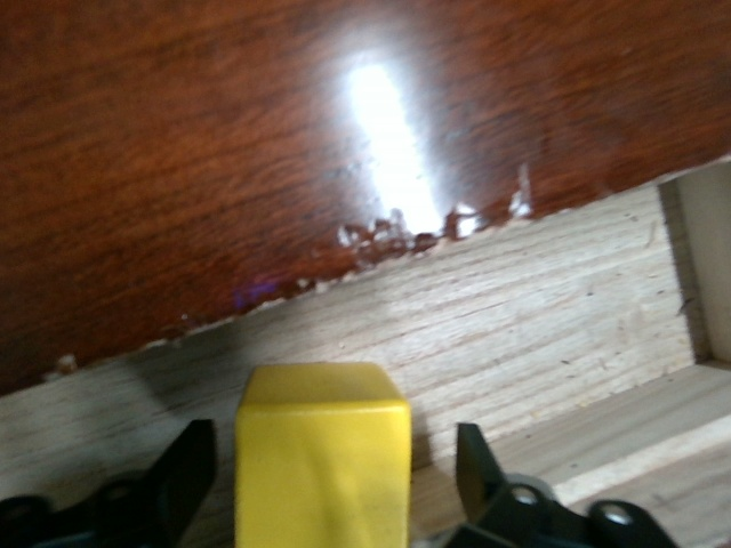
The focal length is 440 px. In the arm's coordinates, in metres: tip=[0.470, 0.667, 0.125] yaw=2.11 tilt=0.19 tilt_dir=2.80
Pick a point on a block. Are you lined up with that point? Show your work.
Block: at (322, 458)
Spot straight below the gripper: (339, 436)
Gap right in the image ~ -0.008 m
Gap up in the image ~ 0.012 m (as if seen from straight overhead; perspective puts the point's pixel below the landing spot)
Image right, in the arm's axes = (cos(yaw), sin(yaw)) = (cos(2.11), sin(2.11)) = (-0.513, 0.858)
Image up, in the arm's axes = (-sin(yaw), cos(yaw)) = (-0.858, -0.513)
Move = gap right * image right + gap up * image up = -0.008 * (-0.513, 0.858) + 0.012 * (-0.858, -0.513) = (-0.006, -0.013) m
New position = tip + move = (0.470, 0.667) + (-0.006, -0.013) = (0.464, 0.654) m
Distance to move = sqrt((-0.006)**2 + (-0.013)**2) = 0.014 m
Lined up (within 0.02 m)? 0.014 < 0.02, so yes
